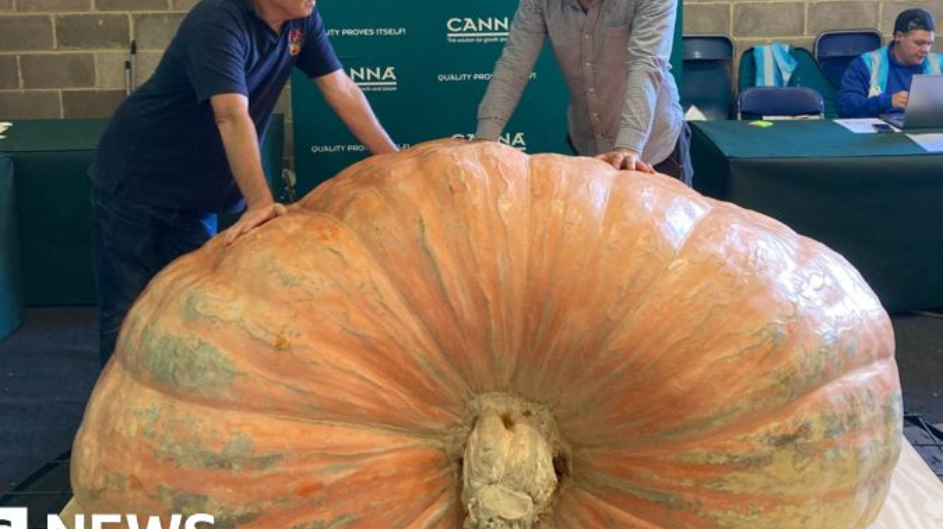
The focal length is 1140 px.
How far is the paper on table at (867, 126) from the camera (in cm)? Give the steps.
Endpoints: (833, 120), (900, 131)
Physical span ≈ 26.1 cm
Span in the image = √((900 - 833)² + (131 - 120)²) = 68 px
Depth = focal length · physical span / span in the image = 1140 · 26.1 / 68 = 437.6 cm
